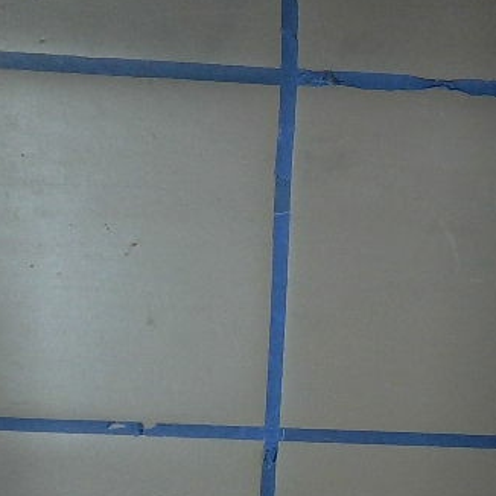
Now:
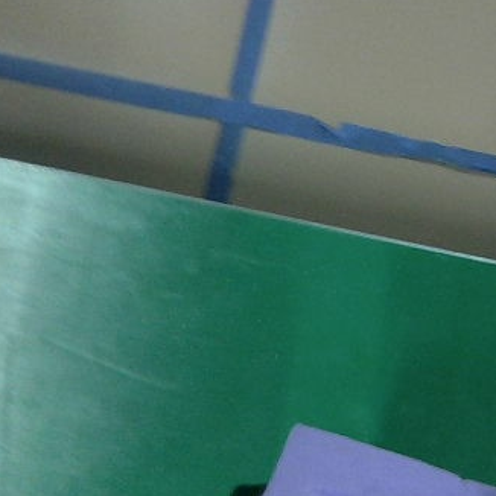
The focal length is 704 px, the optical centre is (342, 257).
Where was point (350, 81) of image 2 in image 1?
out of view
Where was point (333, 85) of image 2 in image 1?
out of view
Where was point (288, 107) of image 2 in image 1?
out of view
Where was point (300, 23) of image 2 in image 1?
out of view
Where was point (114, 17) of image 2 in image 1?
out of view
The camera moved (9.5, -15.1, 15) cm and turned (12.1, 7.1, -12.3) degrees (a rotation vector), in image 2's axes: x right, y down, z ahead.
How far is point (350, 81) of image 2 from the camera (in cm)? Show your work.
In image 1: out of view, so can't triangulate
Estimated depth ≈ 29.9 cm
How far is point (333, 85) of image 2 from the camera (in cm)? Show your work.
In image 1: out of view, so can't triangulate
Estimated depth ≈ 29.8 cm
